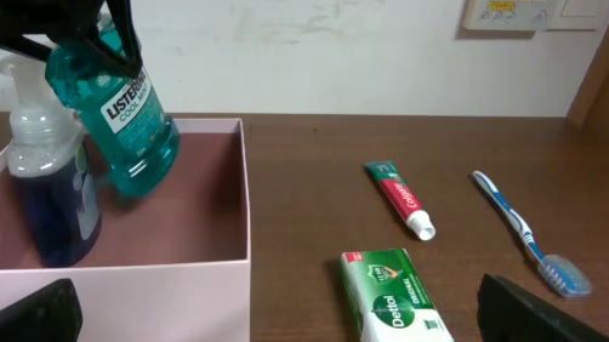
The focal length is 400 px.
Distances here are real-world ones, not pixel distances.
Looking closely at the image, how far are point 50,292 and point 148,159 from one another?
0.762 ft

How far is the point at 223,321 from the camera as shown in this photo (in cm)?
23.4

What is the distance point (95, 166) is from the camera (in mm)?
371

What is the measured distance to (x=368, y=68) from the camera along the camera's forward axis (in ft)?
2.02

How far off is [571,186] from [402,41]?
29.3 cm

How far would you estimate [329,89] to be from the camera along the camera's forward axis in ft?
2.05

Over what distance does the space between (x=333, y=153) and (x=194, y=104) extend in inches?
9.36

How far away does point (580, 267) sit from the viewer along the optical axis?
37.9 cm

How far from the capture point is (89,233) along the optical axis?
12.91 inches

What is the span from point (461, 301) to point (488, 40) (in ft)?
1.48

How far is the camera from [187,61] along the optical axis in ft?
1.86

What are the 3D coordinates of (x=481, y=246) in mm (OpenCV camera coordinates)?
(166, 71, 390)

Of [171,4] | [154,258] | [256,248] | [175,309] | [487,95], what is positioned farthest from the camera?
[487,95]

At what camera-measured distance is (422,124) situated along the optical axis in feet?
2.09

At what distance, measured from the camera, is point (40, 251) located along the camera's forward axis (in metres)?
0.31

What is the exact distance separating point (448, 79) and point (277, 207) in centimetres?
39.4

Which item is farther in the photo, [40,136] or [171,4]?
[171,4]

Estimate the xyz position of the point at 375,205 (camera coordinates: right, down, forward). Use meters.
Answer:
(0.075, 0.037, 0.432)

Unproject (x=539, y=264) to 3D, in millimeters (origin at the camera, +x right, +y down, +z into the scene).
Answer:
(203, 81, 363)

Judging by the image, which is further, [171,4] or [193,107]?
[193,107]

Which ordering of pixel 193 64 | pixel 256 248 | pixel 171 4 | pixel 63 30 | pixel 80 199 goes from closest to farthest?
pixel 63 30 → pixel 80 199 → pixel 256 248 → pixel 171 4 → pixel 193 64

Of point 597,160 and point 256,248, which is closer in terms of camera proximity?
point 256,248

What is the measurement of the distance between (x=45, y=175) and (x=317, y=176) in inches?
11.35
